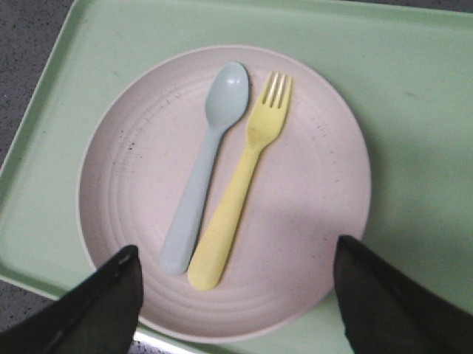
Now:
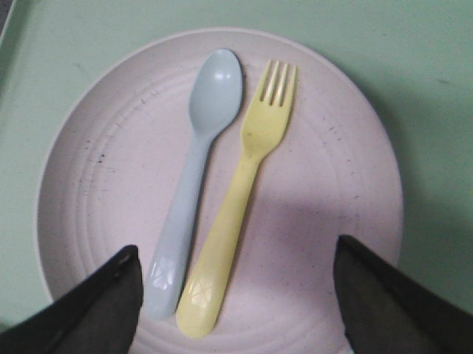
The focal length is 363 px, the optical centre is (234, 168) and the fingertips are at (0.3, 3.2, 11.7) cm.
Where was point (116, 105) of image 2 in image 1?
[146, 103]
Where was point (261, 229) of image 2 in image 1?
[260, 205]
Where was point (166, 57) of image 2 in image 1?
[189, 67]
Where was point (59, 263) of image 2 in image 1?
[94, 229]
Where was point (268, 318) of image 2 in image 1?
[262, 276]
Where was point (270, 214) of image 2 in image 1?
[267, 194]
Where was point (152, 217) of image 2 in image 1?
[171, 194]
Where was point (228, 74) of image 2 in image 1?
[238, 81]
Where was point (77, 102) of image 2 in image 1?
[115, 100]
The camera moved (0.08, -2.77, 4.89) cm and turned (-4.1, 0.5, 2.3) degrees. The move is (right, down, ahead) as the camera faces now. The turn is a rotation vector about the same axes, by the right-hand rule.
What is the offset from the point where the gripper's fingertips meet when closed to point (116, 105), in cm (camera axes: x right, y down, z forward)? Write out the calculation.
Same point in image 1: (146, 103)
Lens distortion: small
Corrected for the turn = (146, 103) rotated by (4.1, -0.5, -2.3) degrees = (138, 79)
Disparity in y = 79 - 105 = -26 px
Pixels from centre = 79 - 168 = -89 px
Depth = (focal length × move down - pixels from centre × move ahead) / disparity = (363 × (-2.77) - (-89) × 4.89) / (-26) = (-1005.51 - (-435.21)) / (-26) = -570.3 / (-26) = 21.9 cm
Right of the camera = (x - centre x) × depth / focal length = (116 - 234) × 21.9 / 363 = -7.1 cm
Down from the camera = (y - centre y) × depth / focal length = (105 - 168) × 21.9 / 363 = -3.8 cm
Offset = (right, down, depth) - fingertips = (-7.1, -3.8, 21.9) - (0.3, 3.2, 11.7) = (-7.4, -7.0, 10.2) cm
Between the fingers? no
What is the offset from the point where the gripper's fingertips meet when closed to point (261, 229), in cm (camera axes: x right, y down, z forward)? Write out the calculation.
Same point in image 1: (260, 205)
Lens distortion: small
Corrected for the turn = (260, 205) rotated by (4.1, -0.5, -2.3) degrees = (258, 178)
Disparity in y = 178 - 229 = -51 px
Pixels from centre = 178 - 168 = 10 px
Depth = (focal length × move down - pixels from centre × move ahead) / disparity = (363 × (-2.77) - 10 × 4.89) / (-51) = (-1005.51 - 48.9) / (-51) = -1054.41 / (-51) = 20.7 cm
Right of the camera = (x - centre x) × depth / focal length = (261 - 234) × 20.7 / 363 = 1.5 cm
Down from the camera = (y - centre y) × depth / focal length = (229 - 168) × 20.7 / 363 = 3.5 cm
Offset = (right, down, depth) - fingertips = (1.5, 3.5, 20.7) - (0.3, 3.2, 11.7) = (1.2, 0.3, 9.0) cm
Between the fingers? no
